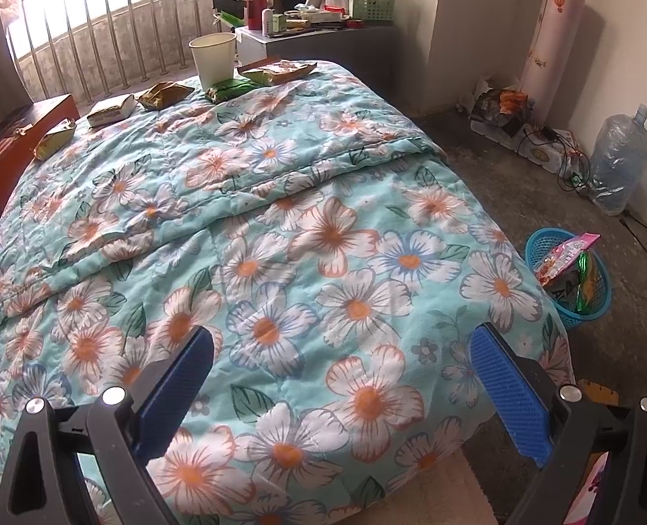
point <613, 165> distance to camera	85.6 cm
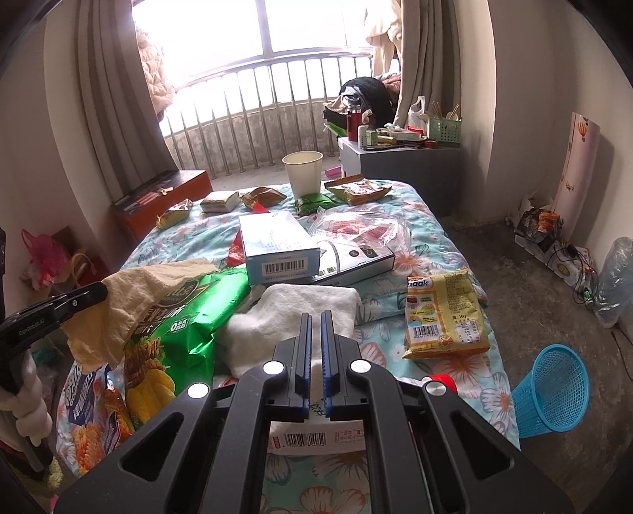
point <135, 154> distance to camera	106.3 cm
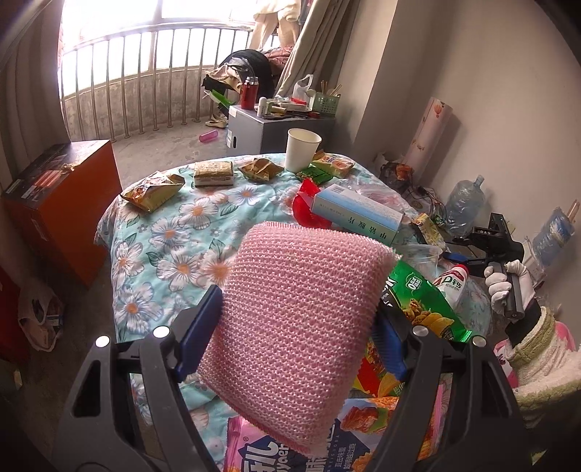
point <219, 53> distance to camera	155.9 cm
